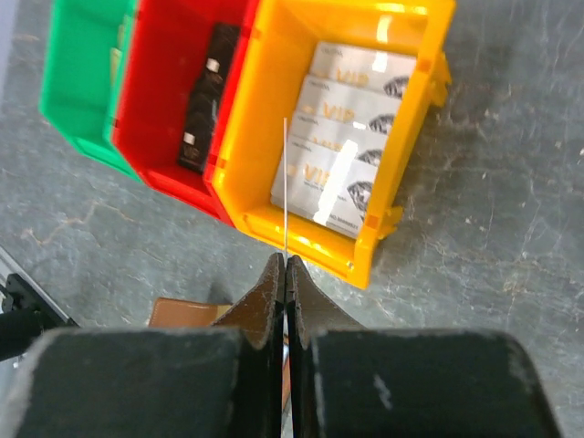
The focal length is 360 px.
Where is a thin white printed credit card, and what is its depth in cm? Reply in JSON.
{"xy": [381, 72], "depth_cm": 26.0}
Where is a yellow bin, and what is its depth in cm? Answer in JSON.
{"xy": [288, 26], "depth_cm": 24.5}
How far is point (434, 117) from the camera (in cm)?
25.9
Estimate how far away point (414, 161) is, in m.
0.27
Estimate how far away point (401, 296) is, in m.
0.28
